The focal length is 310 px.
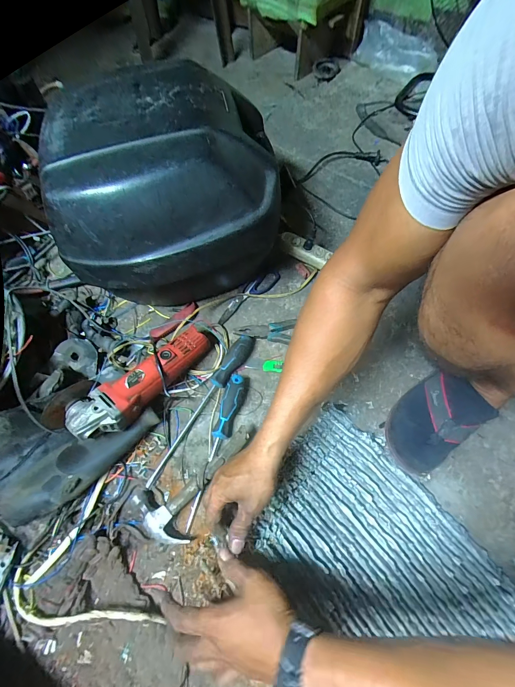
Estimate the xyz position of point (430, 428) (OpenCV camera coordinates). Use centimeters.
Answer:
(27.6, 13.4, 50.0)

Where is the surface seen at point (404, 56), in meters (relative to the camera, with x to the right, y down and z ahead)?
(0.505, -0.987, 1.080)

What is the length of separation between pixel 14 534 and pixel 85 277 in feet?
1.305

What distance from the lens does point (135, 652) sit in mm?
418

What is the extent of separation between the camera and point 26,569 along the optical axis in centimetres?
44.7

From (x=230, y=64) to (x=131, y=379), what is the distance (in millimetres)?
1255

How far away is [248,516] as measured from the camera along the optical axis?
0.392 m

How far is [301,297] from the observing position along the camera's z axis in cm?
69.0

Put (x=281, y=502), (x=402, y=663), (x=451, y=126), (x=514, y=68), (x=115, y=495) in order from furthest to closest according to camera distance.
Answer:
(x=115, y=495) → (x=281, y=502) → (x=402, y=663) → (x=451, y=126) → (x=514, y=68)

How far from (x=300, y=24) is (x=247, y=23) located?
23.7 cm

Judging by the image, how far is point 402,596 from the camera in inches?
16.60

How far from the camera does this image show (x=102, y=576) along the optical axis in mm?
459

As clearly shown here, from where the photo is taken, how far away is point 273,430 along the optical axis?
38.9 cm

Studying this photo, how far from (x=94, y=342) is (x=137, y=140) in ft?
1.194

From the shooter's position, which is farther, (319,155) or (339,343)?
(319,155)

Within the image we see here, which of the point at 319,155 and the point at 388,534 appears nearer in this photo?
the point at 388,534

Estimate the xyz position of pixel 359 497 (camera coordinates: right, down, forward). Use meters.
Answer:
(0.154, 0.233, 0.476)

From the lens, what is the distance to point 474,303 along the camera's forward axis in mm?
183

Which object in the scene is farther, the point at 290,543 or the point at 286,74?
the point at 286,74

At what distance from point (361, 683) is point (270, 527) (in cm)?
20.2

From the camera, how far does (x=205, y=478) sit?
496 millimetres

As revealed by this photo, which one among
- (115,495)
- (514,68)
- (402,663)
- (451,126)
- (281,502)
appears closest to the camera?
(514,68)

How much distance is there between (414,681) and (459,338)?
254 mm
